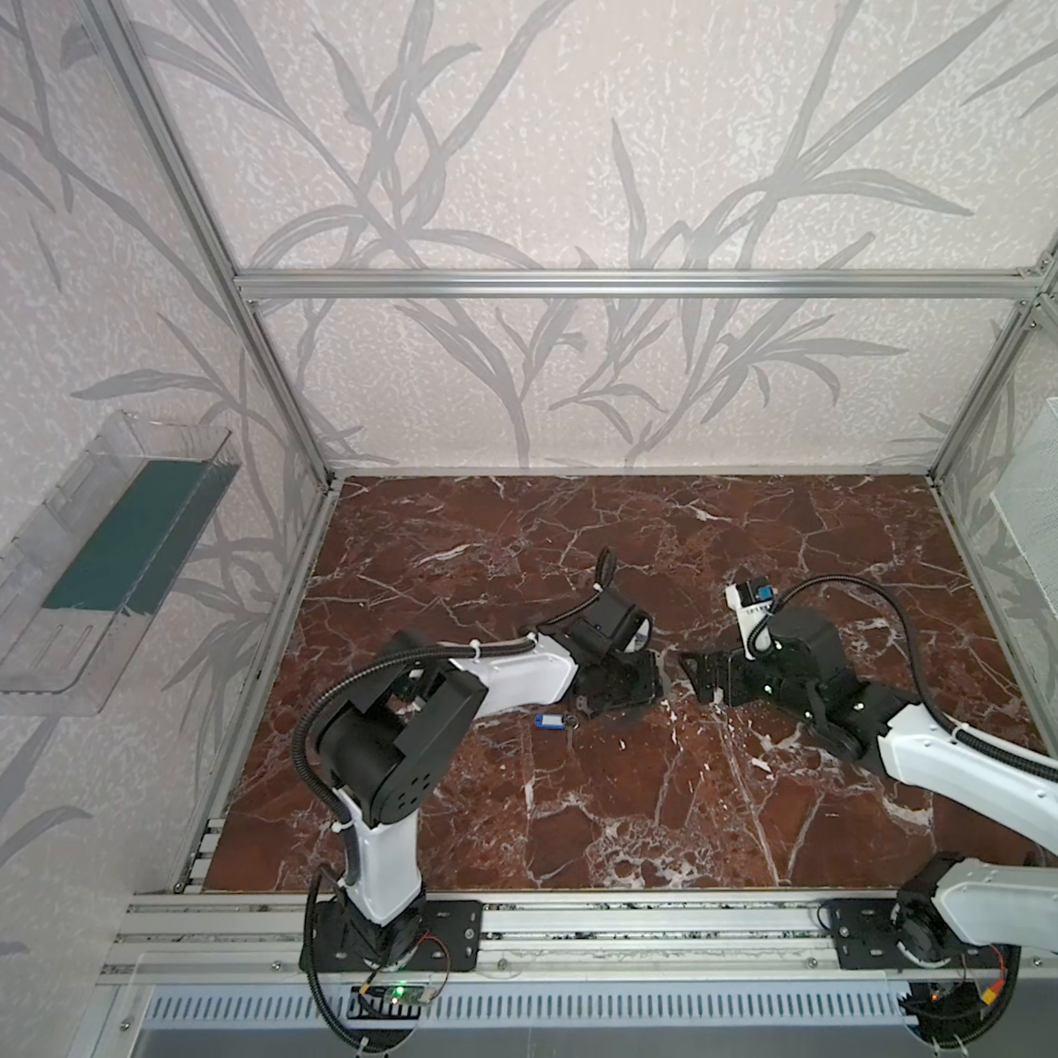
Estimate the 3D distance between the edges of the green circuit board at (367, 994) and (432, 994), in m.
0.077
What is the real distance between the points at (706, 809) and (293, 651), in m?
0.655
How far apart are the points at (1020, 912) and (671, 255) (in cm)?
87.7
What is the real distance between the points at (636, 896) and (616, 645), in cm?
30.5
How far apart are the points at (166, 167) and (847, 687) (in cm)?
102.6
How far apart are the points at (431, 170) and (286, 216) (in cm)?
22.3
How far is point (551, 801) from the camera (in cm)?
85.4
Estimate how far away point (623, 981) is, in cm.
72.8
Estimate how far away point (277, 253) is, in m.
0.950
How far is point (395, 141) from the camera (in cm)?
84.2
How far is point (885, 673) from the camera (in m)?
0.978
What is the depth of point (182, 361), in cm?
88.4
